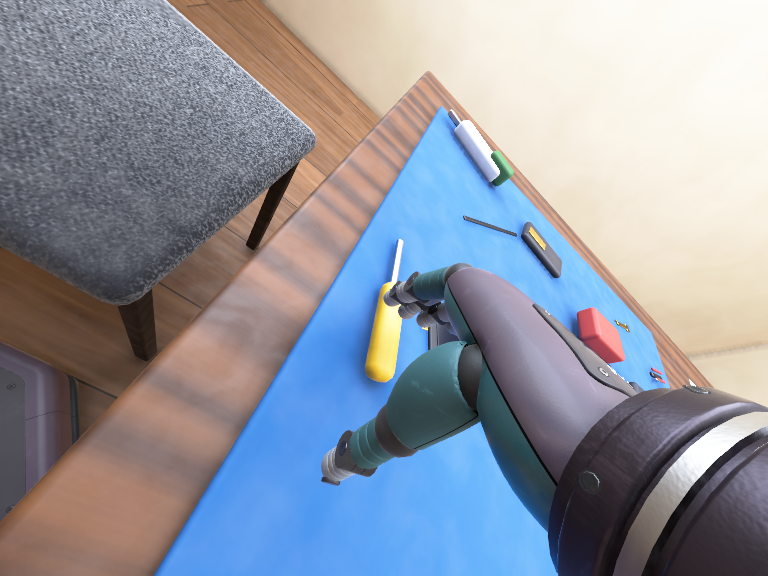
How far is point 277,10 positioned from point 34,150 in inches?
76.09

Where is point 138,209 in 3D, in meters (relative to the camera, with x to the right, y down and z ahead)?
(-0.340, -0.109, 0.392)

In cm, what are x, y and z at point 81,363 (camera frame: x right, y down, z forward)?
(-70.4, 17.6, 65.8)

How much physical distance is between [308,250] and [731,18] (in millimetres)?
2053

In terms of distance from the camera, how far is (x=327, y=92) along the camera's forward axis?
5.416 ft

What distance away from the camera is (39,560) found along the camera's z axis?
0.126 metres

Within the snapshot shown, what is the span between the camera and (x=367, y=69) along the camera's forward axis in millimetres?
1703

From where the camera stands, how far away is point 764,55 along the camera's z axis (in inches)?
47.45

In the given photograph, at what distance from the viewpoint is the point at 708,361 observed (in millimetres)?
2361

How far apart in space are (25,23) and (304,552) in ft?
2.445

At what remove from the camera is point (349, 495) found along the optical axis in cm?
20.1

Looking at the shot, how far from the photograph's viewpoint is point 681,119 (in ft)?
4.681

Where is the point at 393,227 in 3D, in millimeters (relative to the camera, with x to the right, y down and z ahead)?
(12, -74, 347)

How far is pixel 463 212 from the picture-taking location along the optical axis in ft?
1.530

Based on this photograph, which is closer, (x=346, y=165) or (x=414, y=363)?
(x=414, y=363)

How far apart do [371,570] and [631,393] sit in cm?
21.2

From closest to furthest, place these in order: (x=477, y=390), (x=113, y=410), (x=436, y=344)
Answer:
1. (x=477, y=390)
2. (x=113, y=410)
3. (x=436, y=344)

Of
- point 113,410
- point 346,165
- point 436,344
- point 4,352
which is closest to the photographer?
point 113,410

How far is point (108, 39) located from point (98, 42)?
2.0 cm

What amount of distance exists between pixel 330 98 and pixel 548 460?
198.0 cm

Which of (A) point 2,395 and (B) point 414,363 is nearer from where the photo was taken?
(B) point 414,363

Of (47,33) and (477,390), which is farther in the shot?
(47,33)

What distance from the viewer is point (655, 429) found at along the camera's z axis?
0.168 feet
